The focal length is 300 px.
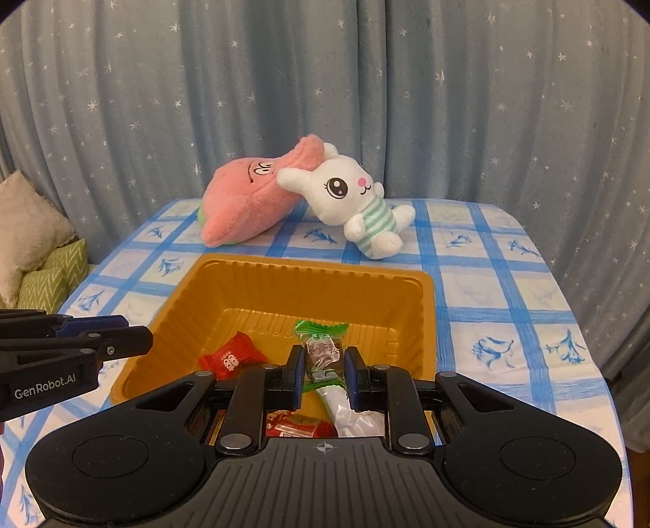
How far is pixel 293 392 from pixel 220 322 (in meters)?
0.291

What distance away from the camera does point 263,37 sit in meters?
0.491

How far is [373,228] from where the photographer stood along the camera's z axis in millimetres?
398

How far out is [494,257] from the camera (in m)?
0.422

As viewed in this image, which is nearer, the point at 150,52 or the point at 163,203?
the point at 150,52

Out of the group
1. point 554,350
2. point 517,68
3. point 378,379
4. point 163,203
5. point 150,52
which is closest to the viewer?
point 378,379

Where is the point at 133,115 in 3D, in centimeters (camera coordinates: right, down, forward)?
(-49.4, -42.8, 58.6)

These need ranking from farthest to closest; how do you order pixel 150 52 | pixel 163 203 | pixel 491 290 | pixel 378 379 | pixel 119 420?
pixel 163 203 > pixel 150 52 > pixel 491 290 > pixel 378 379 > pixel 119 420

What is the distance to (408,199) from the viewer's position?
593 mm

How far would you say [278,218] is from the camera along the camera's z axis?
471 millimetres

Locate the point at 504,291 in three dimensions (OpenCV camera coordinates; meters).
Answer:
(0.246, 0.013, 0.364)

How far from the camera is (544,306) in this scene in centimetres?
33.2

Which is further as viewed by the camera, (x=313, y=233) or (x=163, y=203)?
(x=163, y=203)

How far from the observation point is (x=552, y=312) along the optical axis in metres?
0.321

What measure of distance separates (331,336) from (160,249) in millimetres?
483

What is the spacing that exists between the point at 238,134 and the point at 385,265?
469 mm

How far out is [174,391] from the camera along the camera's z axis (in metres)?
0.077

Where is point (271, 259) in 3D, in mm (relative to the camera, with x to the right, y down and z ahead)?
(-58, -24, 333)

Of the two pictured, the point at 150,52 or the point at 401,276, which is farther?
the point at 150,52

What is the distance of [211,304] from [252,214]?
155mm

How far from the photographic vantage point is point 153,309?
0.382m

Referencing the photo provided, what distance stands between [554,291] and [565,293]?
2.153 ft

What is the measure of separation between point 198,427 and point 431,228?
50.1cm
